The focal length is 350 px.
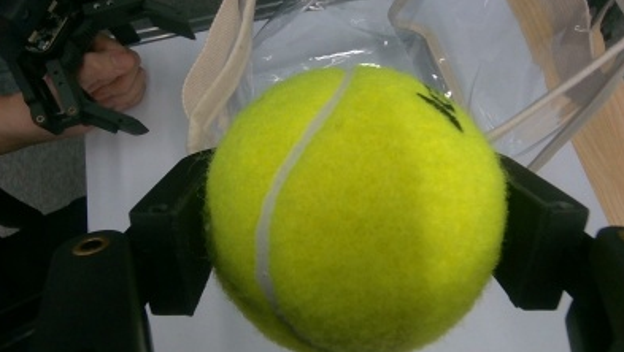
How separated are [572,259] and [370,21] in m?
0.367

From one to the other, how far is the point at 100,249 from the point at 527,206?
0.298 ft

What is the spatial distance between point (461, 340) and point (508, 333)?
4.2 centimetres

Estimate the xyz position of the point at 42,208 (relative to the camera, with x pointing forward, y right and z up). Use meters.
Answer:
(1.110, -0.869, -0.105)

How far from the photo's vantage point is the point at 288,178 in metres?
0.062

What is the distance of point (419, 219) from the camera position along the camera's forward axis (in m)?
0.061

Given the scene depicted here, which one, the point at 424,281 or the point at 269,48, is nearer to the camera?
the point at 424,281

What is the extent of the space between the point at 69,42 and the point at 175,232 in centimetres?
28.0

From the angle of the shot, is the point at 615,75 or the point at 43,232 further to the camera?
the point at 43,232

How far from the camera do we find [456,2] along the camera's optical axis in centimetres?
38.4

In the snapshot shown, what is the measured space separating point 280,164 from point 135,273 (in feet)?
0.115

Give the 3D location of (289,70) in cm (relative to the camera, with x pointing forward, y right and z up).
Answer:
(37.5, -2.4, 11.4)

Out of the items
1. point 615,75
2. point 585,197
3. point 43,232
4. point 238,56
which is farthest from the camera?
point 43,232

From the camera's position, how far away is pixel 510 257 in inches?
3.22

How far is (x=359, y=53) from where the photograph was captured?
14.84 inches

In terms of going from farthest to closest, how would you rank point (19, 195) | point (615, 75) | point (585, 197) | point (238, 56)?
point (19, 195), point (585, 197), point (615, 75), point (238, 56)

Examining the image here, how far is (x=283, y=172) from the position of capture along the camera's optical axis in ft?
0.206

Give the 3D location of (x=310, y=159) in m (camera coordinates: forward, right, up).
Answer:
(0.062, 0.000, 0.003)

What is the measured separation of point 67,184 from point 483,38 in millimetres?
1245

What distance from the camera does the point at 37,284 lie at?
17.60 inches

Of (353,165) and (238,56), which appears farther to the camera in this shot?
(238,56)

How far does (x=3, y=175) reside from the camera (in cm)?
115.2

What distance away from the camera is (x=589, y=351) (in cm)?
6.3
